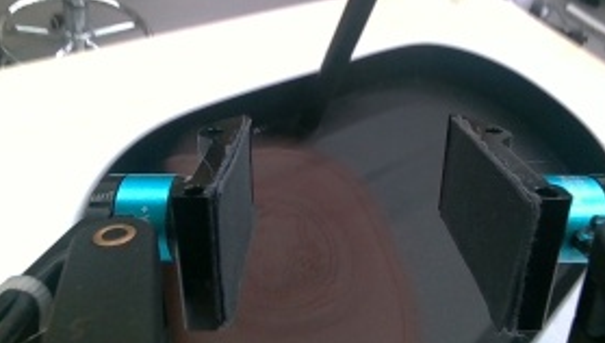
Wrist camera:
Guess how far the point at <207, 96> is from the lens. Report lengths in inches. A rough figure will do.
11 in.
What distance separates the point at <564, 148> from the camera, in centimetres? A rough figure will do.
29 cm.
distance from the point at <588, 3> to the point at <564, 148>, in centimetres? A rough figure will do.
284 cm.
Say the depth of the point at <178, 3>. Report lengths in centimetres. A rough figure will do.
146 cm.
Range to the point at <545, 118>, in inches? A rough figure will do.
12 in.
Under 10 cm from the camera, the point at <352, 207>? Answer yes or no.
No.
